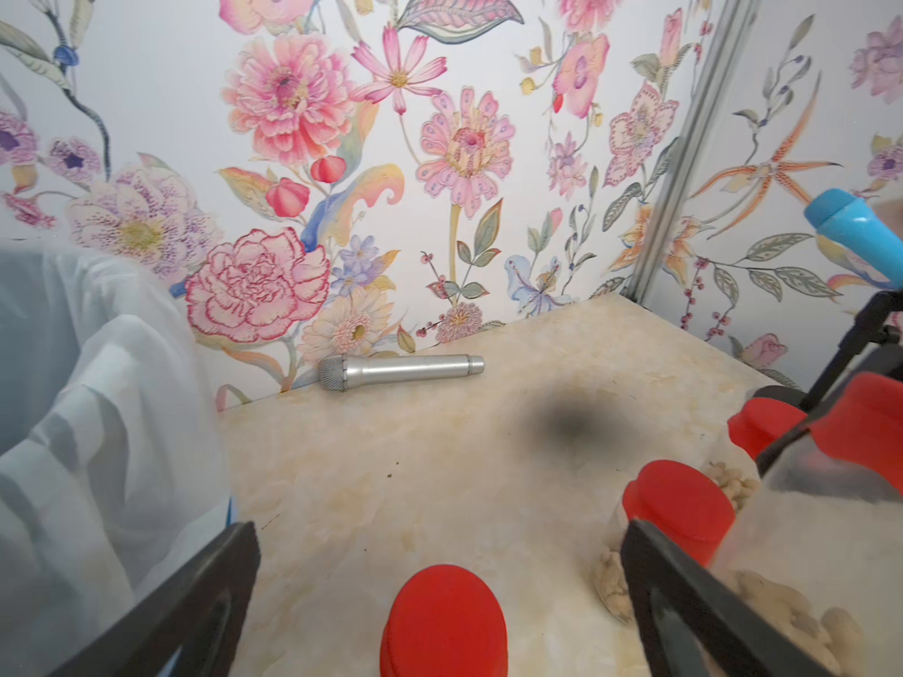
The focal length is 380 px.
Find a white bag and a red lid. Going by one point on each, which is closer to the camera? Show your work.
White bag: pixel (69, 471), depth ≈ 12.1 cm
Red lid: pixel (445, 633), depth ≈ 20.3 cm
Compare the depths: 12.1 < 20.3
Answer: white bag
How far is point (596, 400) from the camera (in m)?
0.547
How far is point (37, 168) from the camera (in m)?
0.308
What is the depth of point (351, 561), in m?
0.351
